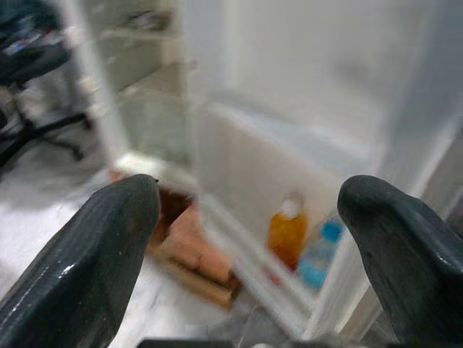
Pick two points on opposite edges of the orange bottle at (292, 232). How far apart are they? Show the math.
True span ≈ 6.6 cm
Edge pixels: (270, 225), (306, 237)
Apparent span = √((306 - 270)² + (237 - 225)²) = 38 px
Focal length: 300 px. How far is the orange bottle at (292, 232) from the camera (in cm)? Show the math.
Distance from the camera = focal length × true span / apparent span = 300 × 6.6 / 38 = 52.1 cm
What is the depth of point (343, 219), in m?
0.102
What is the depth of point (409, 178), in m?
0.309
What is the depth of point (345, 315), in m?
0.503
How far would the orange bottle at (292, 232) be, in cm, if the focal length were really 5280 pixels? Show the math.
Distance from the camera = focal length × true span / apparent span = 5280 × 6.6 / 38 = 917.1 cm
